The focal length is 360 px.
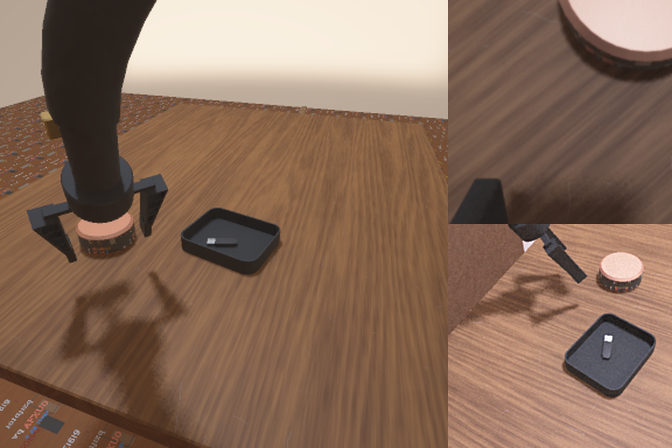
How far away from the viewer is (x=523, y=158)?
197 millimetres

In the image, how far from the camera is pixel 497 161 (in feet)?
0.65

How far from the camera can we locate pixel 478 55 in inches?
7.97

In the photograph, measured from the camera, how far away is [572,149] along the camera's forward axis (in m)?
0.19

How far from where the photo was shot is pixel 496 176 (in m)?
0.20
